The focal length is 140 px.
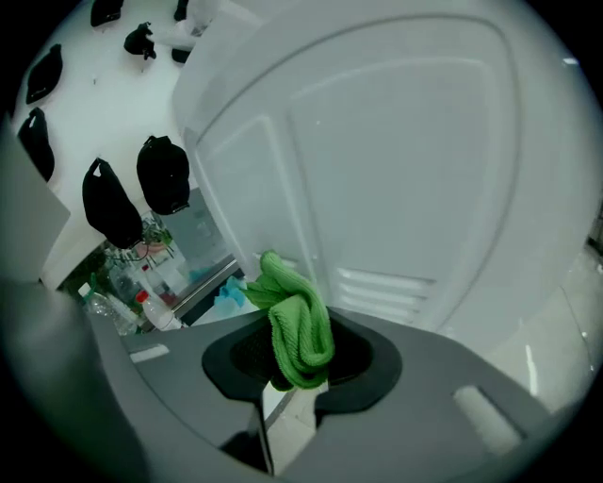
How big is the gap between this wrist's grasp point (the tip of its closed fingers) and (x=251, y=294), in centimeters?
3.8

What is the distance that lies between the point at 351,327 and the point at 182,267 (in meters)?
0.741

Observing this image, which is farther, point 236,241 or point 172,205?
point 172,205

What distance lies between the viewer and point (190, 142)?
0.082 m

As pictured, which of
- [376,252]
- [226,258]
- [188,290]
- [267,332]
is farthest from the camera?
[226,258]

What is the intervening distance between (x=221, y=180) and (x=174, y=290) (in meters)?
0.717

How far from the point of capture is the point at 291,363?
0.241 feet

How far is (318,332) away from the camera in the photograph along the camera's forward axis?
0.080 meters

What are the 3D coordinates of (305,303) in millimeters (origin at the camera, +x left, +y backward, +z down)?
(-2, -90, 43)

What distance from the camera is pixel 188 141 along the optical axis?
0.083 m

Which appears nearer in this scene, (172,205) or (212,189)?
(212,189)

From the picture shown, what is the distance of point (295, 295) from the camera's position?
9.5 cm

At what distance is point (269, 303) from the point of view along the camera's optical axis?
10.8 cm

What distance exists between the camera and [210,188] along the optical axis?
0.325 feet

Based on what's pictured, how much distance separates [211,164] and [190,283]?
2.196 ft

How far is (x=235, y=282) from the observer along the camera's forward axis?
0.489m

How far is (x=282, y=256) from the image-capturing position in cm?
10.1

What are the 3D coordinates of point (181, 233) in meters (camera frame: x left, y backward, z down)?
(0.523, -0.501, -0.022)

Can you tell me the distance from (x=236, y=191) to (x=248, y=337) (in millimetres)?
85

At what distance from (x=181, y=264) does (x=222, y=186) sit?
673 millimetres

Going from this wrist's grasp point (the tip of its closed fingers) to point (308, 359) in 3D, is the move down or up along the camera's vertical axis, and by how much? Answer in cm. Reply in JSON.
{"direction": "down", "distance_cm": 1.9}

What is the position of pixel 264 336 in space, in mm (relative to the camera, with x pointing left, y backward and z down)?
(23, -74, 58)

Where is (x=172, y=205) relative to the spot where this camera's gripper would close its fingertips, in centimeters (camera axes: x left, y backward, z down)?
(40.2, -24.0, -15.8)

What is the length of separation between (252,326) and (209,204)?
10.7 cm

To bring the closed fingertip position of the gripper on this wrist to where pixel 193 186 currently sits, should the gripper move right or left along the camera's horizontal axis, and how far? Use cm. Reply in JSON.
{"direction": "left", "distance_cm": 38.4}

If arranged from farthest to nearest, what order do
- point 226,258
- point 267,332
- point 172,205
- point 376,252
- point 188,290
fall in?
point 226,258
point 188,290
point 172,205
point 267,332
point 376,252
